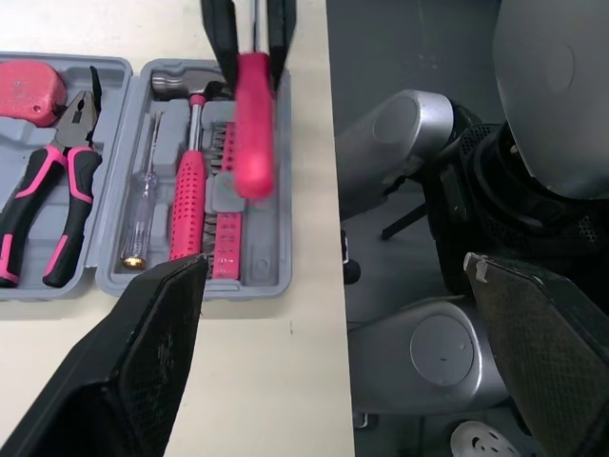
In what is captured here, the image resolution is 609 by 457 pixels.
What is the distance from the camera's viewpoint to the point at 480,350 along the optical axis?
27.7cm

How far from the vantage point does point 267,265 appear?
0.248 meters

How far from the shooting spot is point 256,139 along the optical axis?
155 mm

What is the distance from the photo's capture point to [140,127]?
0.274 m

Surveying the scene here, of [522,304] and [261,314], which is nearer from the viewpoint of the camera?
[522,304]

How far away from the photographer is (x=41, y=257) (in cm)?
23.6

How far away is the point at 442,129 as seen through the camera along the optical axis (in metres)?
0.386

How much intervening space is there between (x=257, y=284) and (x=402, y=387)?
0.171 meters

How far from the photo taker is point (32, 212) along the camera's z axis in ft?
0.799

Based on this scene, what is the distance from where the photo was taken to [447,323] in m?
0.303

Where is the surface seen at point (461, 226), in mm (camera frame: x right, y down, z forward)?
(140, -2, 339)

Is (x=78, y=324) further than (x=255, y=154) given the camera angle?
Yes

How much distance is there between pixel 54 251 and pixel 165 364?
202mm

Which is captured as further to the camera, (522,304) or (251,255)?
(251,255)

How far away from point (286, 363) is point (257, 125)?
14.7 centimetres

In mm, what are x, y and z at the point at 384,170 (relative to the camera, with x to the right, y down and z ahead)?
(90, -67, 432)

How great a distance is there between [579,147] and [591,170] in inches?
0.75

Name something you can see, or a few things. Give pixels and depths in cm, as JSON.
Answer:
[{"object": "thin tester screwdriver", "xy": [139, 214], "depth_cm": 25.0}, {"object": "hammer", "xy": [187, 189], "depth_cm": 25.1}]
